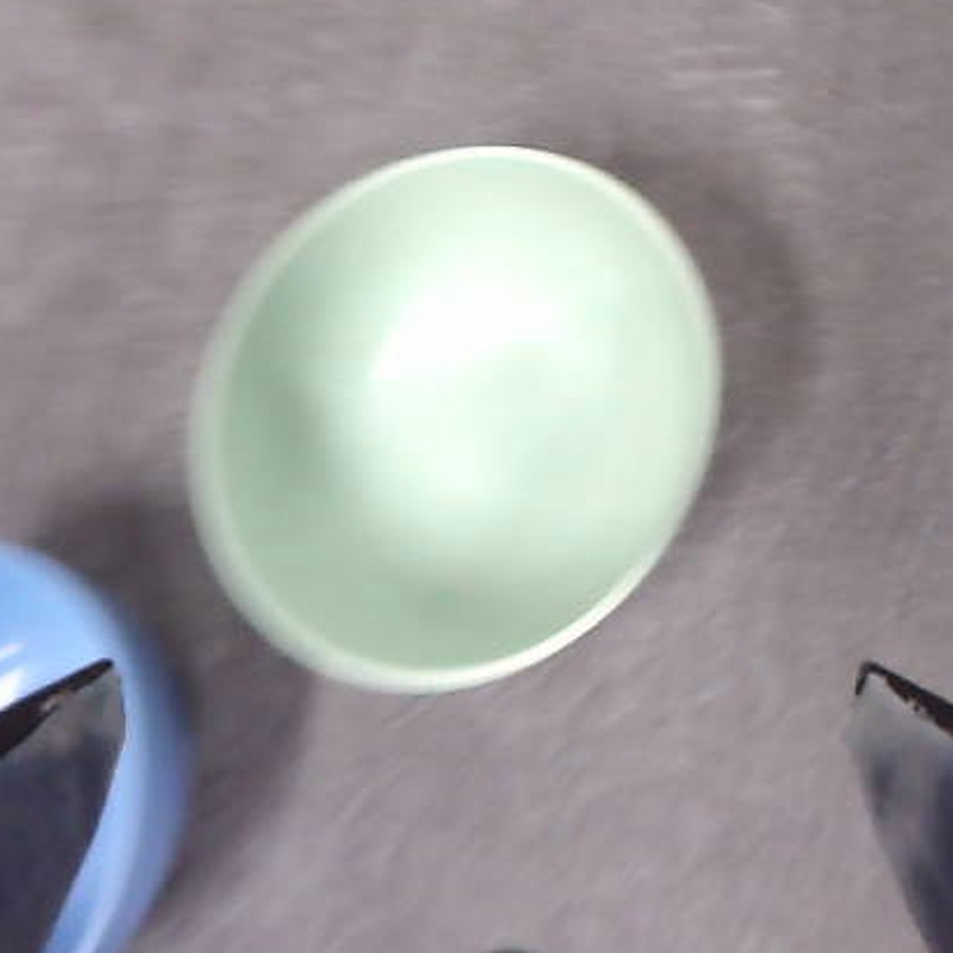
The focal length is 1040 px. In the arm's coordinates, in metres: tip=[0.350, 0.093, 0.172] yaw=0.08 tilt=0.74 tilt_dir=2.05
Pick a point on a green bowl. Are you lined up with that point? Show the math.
Green bowl: pixel (461, 380)
Where the gripper would land if it went straight down: (684, 751)
Error right in the image ≈ -0.060 m
Error up in the image ≈ 0.107 m
Image right, in the arm's axes = (cos(yaw), sin(yaw)) = (cos(0.08), sin(0.08)) = (0.997, 0.080)
Image up, in the arm's axes = (-sin(yaw), cos(yaw)) = (-0.080, 0.997)
Move = error right · image right + error up · image up = -0.060 · (0.997, 0.080) + 0.107 · (-0.080, 0.997) = (-0.068, 0.102) m
Goal = tip + move = (0.350, 0.093) + (-0.068, 0.102) = (0.282, 0.195) m
Length of the move = √((-0.068)² + 0.102²) = 0.123 m
Lined up (within 0.02 m)? 0.123 ≥ 0.02, so no
